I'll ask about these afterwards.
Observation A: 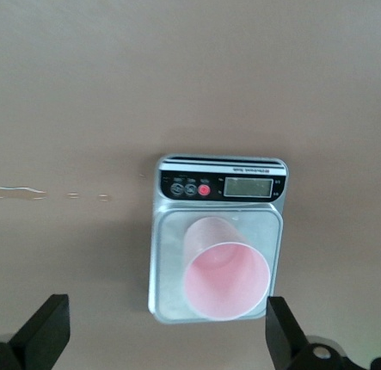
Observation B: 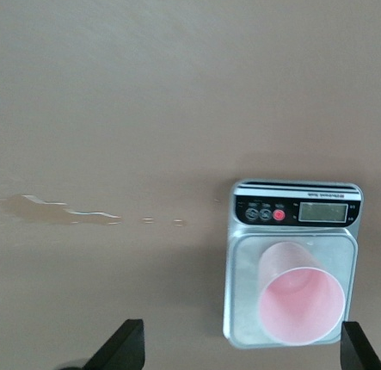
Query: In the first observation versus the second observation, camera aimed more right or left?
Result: right
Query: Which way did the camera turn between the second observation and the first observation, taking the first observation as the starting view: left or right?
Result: left
